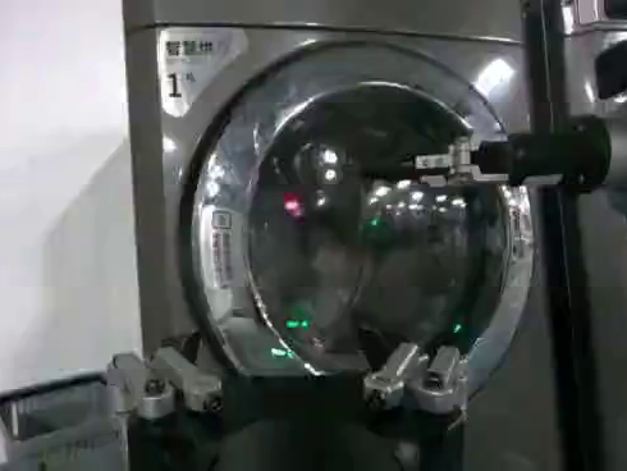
Question: Distance of the sticker at [222, 223] from the lens?
Answer: Estimated at 58.5 centimeters.

Question: So how long's the sticker at [222, 223]?
Answer: Around 10.9 centimeters, longest side.

Question: Estimate the sticker at [222, 223]'s real width, not how big it looks in the image.
Answer: I'd estimate 5.7 centimeters.

